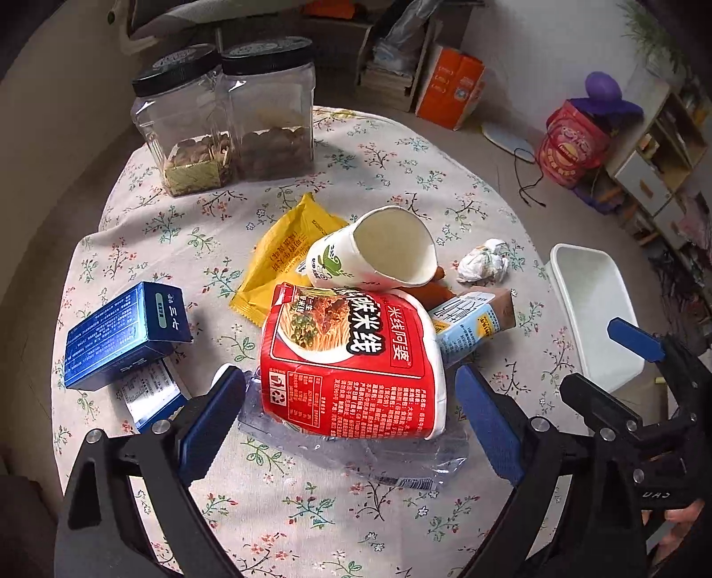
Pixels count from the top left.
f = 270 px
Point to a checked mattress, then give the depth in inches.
There isn't a checked mattress in this view.
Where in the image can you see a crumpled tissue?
<483, 260>
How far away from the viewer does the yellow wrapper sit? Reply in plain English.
Roughly 9.2 inches from the viewpoint.
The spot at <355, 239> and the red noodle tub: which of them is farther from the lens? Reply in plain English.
That's the spot at <355, 239>.
